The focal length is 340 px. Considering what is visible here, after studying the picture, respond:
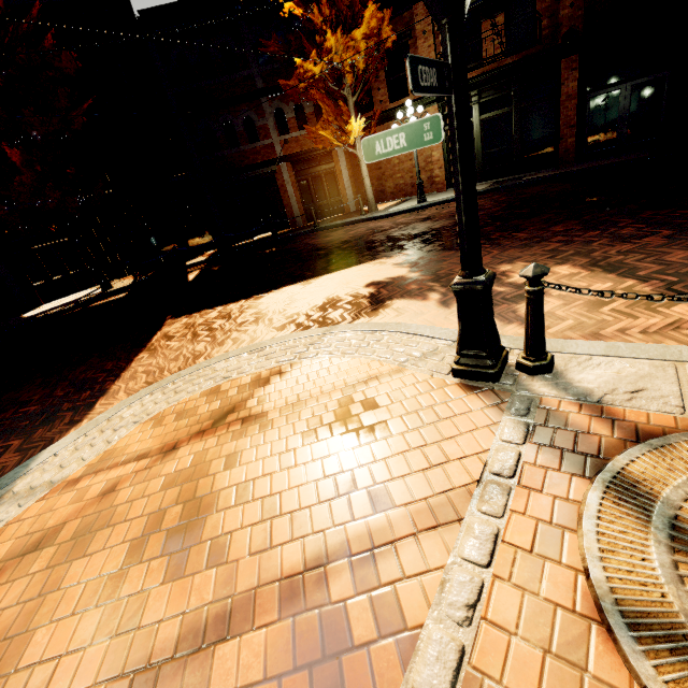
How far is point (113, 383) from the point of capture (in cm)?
527

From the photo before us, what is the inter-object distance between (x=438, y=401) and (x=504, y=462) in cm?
78

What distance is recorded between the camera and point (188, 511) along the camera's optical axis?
2.40 metres

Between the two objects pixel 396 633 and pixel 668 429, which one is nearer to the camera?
pixel 396 633

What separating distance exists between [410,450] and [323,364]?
188 cm

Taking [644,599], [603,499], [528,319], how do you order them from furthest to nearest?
[528,319] → [603,499] → [644,599]

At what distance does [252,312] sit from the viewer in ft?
22.7

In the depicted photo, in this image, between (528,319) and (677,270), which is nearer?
(528,319)

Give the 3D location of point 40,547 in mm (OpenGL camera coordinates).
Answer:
(-2173, -1457, -2461)

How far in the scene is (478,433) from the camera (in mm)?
2393

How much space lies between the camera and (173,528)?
7.56 feet

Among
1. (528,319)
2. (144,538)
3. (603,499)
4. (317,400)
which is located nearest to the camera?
(603,499)

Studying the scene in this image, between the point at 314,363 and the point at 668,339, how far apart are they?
3387mm

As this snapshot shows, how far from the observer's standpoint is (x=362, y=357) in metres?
3.96

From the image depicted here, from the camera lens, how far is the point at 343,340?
14.8 feet

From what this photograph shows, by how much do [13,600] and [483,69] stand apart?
60.6ft

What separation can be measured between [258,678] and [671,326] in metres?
4.05

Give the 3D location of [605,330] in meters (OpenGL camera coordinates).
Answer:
(2.52, 0.13, -3.31)

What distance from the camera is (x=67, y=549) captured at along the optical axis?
7.79ft

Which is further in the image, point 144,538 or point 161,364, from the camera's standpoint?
point 161,364

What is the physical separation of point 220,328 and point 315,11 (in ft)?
39.6

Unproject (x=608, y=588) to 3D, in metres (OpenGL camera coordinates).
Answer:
(1.10, -1.02, -1.43)

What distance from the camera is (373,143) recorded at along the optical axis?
249 centimetres
